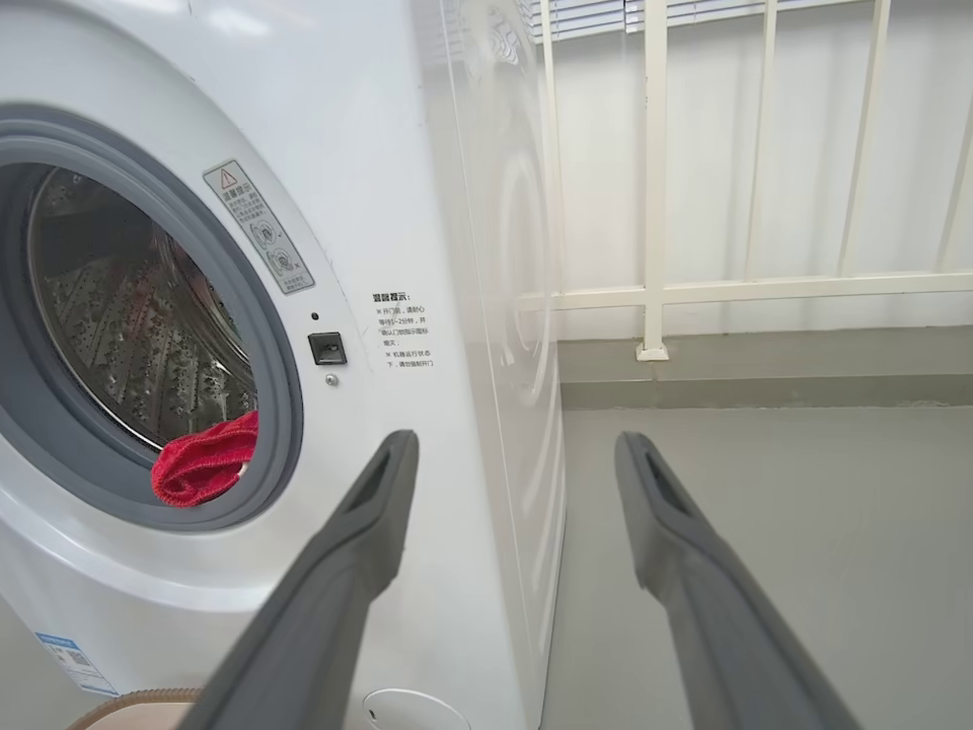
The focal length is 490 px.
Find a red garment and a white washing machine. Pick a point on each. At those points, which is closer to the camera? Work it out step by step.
Red garment: at (201, 462), depth ~ 40.8 cm
White washing machine: at (201, 194), depth ~ 29.0 cm
Compare the depths: 29.0 < 40.8
Closer to the camera: white washing machine
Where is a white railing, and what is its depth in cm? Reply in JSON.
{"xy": [656, 295], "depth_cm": 103.5}
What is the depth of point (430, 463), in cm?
31.8
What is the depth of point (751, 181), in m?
0.99
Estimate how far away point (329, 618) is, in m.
0.06
